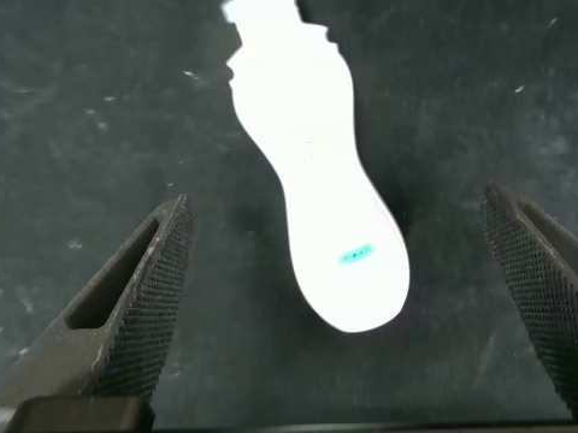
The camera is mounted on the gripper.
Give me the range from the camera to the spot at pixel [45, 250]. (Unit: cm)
18.8 cm.
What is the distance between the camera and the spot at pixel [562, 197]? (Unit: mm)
177 mm.
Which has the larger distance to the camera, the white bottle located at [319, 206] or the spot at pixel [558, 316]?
The white bottle located at [319, 206].
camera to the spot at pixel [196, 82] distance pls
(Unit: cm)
16.0 cm.
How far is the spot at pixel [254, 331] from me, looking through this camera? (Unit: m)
0.205 m.
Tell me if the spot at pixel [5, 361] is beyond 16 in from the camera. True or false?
False.
